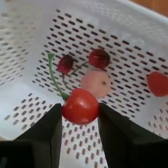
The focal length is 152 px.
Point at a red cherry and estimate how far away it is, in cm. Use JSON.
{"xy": [80, 106], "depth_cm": 9.5}
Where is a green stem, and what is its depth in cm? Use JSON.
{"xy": [53, 74], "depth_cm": 20.4}
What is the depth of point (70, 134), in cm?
18.5
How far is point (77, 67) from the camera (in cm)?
19.3
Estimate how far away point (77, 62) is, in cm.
19.1
